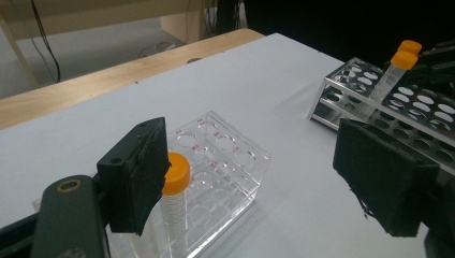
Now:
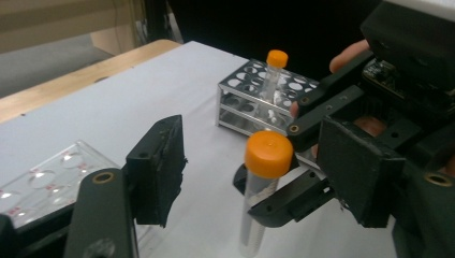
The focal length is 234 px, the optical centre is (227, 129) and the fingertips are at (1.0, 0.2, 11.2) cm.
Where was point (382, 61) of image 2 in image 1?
out of view
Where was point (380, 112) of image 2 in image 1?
out of view
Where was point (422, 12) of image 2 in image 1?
out of view
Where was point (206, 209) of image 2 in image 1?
[305, 196]
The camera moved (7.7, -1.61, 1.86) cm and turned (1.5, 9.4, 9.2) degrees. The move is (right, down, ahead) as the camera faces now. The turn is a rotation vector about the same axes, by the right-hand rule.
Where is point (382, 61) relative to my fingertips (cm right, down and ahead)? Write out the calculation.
Match in image 1: out of view, so can't triangulate
Depth by eye ≈ 13.7 cm
Right of the camera = (x - centre x) * depth / focal length = (382 - 227) * 13.7 / 234 = 9.1 cm
Down from the camera = (y - centre y) * depth / focal length = (61 - 129) * 13.7 / 234 = -4.0 cm
From the fingertips = (right, down, depth) - fingertips = (9.1, -4.0, 13.7) - (1.0, 0.2, 11.2) = (8.1, -4.2, 2.5) cm
Would the fingertips close on that exact spot? no
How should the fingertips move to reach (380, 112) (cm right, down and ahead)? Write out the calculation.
Match in image 1: out of view, so can't triangulate
Depth by eye ≈ 13.8 cm
Right of the camera = (x - centre x) * depth / focal length = (380 - 227) * 13.8 / 234 = 9.0 cm
Down from the camera = (y - centre y) * depth / focal length = (112 - 129) * 13.8 / 234 = -1.0 cm
From the fingertips = (right, down, depth) - fingertips = (9.0, -1.0, 13.8) - (1.0, 0.2, 11.2) = (8.0, -1.2, 2.6) cm
Would the fingertips close on that exact spot? no
